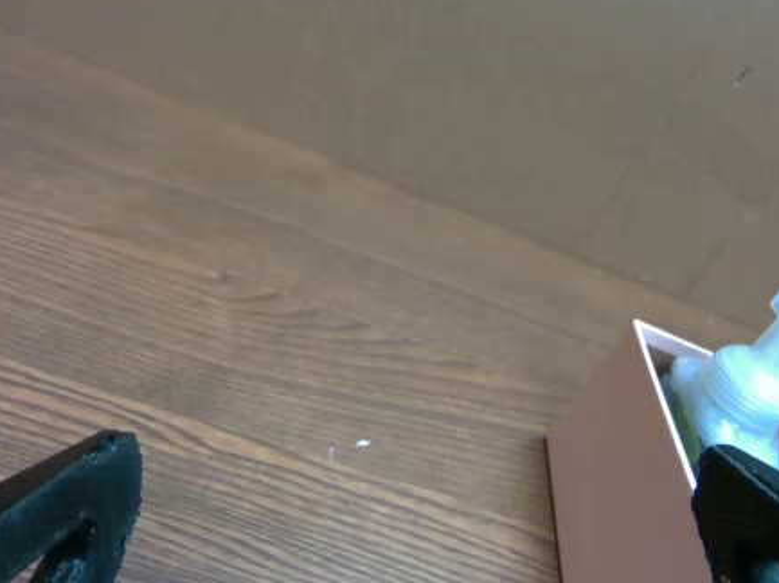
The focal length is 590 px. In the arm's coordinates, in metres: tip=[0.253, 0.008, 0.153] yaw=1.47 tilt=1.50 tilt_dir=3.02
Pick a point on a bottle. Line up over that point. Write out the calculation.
Bottle: pixel (734, 394)
Going straight down, the gripper lands: below the picture
Offset right in the picture ≈ 0.184 m
Offset up in the picture ≈ 0.139 m
Picture right, in the arm's axes = (cos(yaw), sin(yaw)) = (cos(1.47), sin(1.47)) = (0.101, 0.995)
Picture up, in the arm's axes = (-sin(yaw), cos(yaw)) = (-0.995, 0.101)
Move = offset right × picture right + offset up × picture up = 0.184 × (0.101, 0.995) + 0.139 × (-0.995, 0.101) = (-0.120, 0.197) m
New position = tip + move = (0.253, 0.008) + (-0.120, 0.197) = (0.133, 0.205) m
Distance to move = √((-0.120)² + 0.197²) = 0.231 m
Lined up before the move (within 0.02 m)? 0.231 ≥ 0.02, so no
